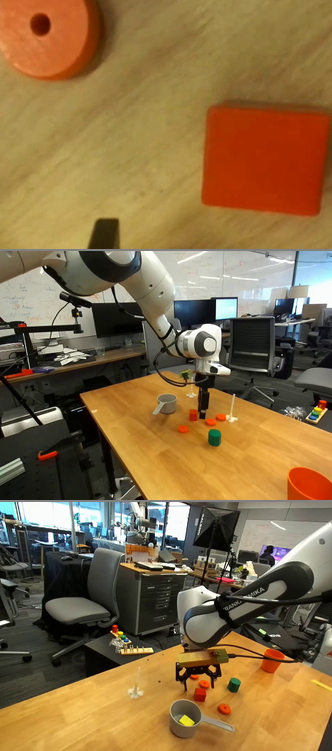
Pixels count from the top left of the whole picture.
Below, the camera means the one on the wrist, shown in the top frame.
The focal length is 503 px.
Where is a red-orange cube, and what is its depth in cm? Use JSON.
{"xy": [266, 160], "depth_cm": 13.6}
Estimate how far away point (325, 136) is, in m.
0.13
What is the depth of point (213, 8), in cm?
16.3
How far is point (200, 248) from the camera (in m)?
0.18
